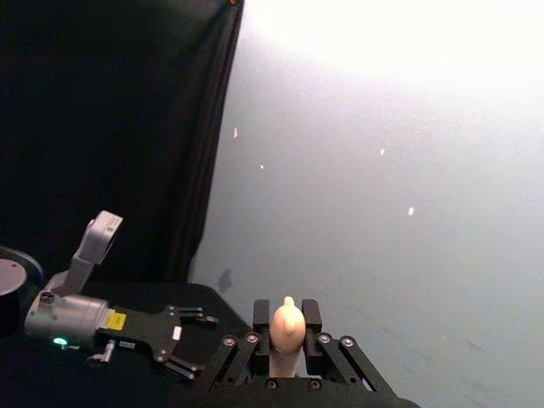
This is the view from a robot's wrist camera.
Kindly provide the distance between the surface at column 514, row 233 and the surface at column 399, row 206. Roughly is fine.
158 millimetres

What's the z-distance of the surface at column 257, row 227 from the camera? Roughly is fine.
828 millimetres

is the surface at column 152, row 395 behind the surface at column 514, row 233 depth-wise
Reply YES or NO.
YES

